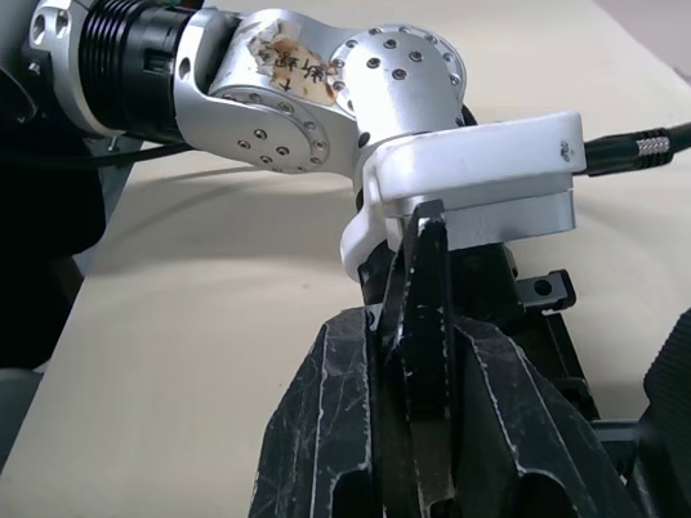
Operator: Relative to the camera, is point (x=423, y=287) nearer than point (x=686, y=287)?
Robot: Yes
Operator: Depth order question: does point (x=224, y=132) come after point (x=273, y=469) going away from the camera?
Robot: Yes
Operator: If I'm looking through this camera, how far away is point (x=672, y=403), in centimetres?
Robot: 8.2 cm
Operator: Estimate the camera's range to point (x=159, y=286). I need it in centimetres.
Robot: 24.7 cm
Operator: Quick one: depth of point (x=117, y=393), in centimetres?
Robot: 20.7 cm
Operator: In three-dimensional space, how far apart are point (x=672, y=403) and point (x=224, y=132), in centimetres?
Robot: 18.5 cm
